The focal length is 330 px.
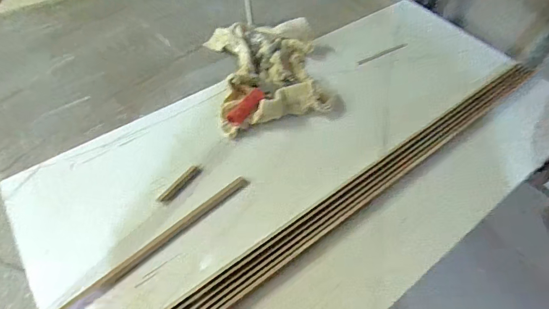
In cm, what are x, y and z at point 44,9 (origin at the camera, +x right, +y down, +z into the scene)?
(-66.0, -41.7, 94.8)

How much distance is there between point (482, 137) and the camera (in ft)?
2.321

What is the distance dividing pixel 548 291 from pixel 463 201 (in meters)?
1.439

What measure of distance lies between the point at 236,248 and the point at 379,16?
780mm

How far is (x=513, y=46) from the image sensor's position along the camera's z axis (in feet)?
5.703

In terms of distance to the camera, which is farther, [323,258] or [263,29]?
[263,29]

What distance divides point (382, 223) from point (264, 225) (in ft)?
0.706

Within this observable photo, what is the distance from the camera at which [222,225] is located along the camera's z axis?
0.593m

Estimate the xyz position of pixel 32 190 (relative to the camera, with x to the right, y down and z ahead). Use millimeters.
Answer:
(-441, 65, 602)

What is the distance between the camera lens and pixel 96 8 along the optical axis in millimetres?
944

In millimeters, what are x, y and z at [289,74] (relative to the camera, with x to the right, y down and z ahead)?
(37, -195, 802)

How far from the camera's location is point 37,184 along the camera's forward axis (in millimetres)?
612

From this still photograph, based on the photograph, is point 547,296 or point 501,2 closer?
point 547,296

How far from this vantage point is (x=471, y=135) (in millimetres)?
710

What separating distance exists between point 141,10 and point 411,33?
0.763 metres

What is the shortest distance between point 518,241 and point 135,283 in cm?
197.1

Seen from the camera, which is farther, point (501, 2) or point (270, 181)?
point (501, 2)

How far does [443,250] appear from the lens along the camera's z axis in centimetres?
57.5

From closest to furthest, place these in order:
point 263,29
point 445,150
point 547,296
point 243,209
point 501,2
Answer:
point 243,209 < point 445,150 < point 263,29 < point 547,296 < point 501,2

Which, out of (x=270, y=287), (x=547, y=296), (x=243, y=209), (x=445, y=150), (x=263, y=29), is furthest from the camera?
(x=547, y=296)

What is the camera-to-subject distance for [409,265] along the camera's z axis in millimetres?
557

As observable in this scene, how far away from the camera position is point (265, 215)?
0.604 m

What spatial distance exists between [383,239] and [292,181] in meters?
0.195
